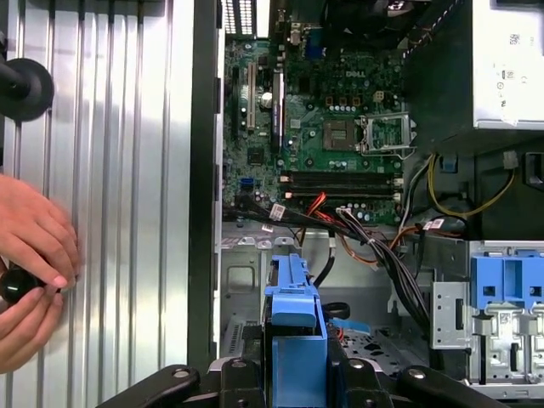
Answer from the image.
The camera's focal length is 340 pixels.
How far from the camera would you say the motherboard near (340, 127) is? (in millimetres) Digits only.
448
How far from the camera would you say the surface at (223, 226) is? (in millimetres) Digits only.
451
How far from the camera would you say the surface at (213, 135) is? (in millimetres) Digits only.
287
How far from the camera would you say the surface at (420, 160) is? (in millimetres) Digits only.
461
How far from the camera would you say the surface at (87, 28) is? (in millimetres) Digits only.
457
How far from the camera would you say the surface at (450, 87) is? (in millimetres) Digits only.
353
the surface at (198, 342) or the surface at (110, 349) nearer to camera
surface at (198, 342)
distance from the motherboard near (340, 127) to the surface at (110, 349)? (in millimetres) Digits only.
428
